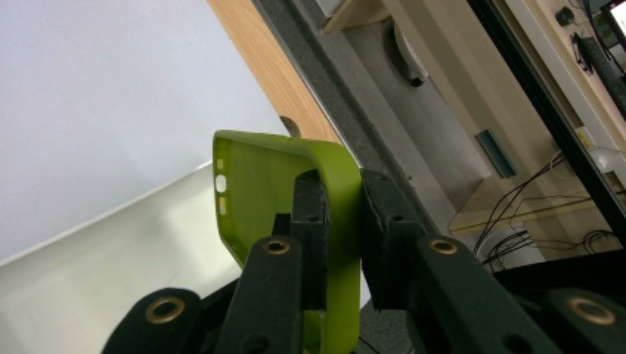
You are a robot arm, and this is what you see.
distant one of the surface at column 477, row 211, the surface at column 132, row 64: The surface at column 477, row 211
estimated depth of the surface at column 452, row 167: 70.7 inches
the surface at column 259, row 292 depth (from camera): 2.2 inches
